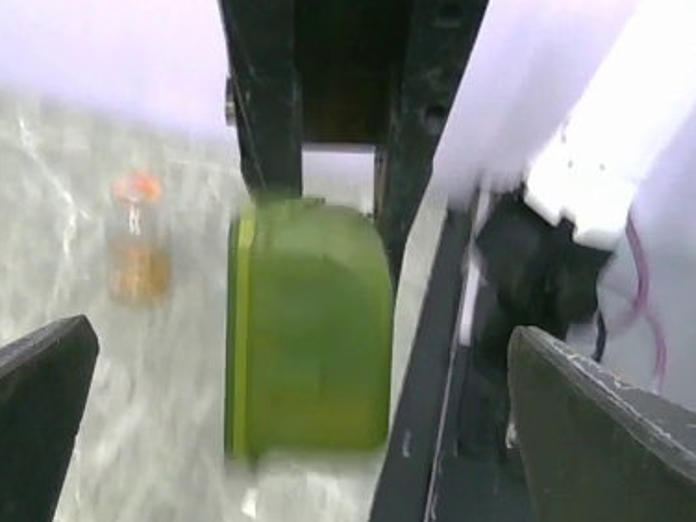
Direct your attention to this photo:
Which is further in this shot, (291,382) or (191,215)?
(191,215)

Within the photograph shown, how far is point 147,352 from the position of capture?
21.18 inches

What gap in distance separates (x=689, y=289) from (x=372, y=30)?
2.014 feet

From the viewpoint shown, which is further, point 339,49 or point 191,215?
point 191,215

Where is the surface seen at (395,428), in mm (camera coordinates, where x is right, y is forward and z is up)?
(34, 520, -120)

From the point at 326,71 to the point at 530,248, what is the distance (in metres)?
0.299

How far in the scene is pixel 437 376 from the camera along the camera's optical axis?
0.570m

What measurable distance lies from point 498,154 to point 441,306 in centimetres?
23.7

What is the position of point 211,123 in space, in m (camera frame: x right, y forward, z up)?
(-0.160, 0.848, 0.162)

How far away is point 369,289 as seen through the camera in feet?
0.376

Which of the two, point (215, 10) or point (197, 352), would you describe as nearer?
point (197, 352)

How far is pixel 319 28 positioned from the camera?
207mm

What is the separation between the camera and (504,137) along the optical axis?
0.786 metres

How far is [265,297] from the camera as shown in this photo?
0.113 meters

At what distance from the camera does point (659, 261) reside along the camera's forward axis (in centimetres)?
75.2

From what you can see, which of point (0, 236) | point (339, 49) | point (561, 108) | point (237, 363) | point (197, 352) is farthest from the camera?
point (561, 108)

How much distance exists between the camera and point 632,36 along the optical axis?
44.9 cm

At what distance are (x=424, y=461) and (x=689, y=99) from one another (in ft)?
0.944

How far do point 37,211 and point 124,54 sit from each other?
0.844ft

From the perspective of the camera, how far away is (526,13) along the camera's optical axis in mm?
711

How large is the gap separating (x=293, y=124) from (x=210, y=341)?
1.195ft

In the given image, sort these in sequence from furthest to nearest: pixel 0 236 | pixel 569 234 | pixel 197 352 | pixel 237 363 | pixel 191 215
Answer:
pixel 191 215 > pixel 0 236 > pixel 197 352 > pixel 569 234 > pixel 237 363

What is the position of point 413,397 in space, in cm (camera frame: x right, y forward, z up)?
(4.9, 54.7, -10.2)
